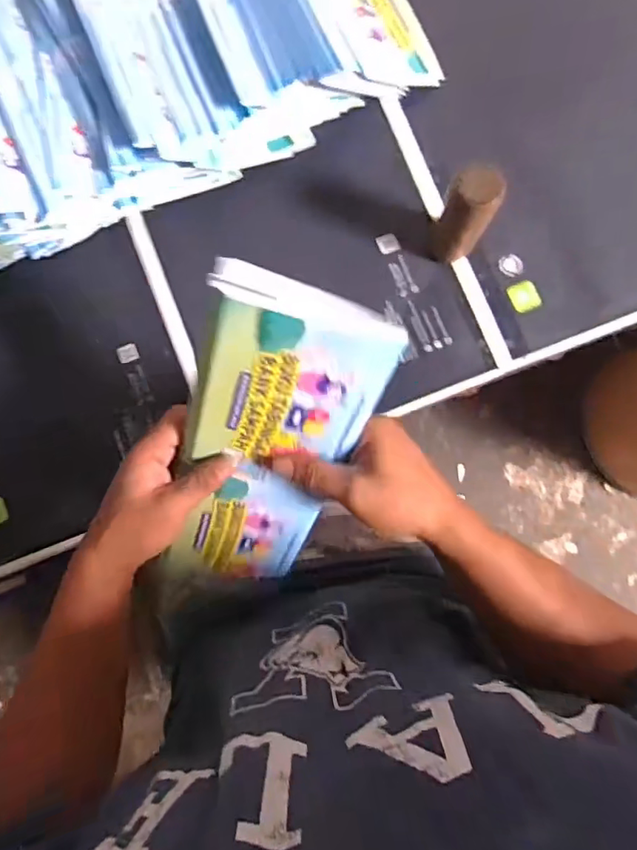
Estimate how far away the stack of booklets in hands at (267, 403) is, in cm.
40.2
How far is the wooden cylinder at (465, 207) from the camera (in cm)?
47.1
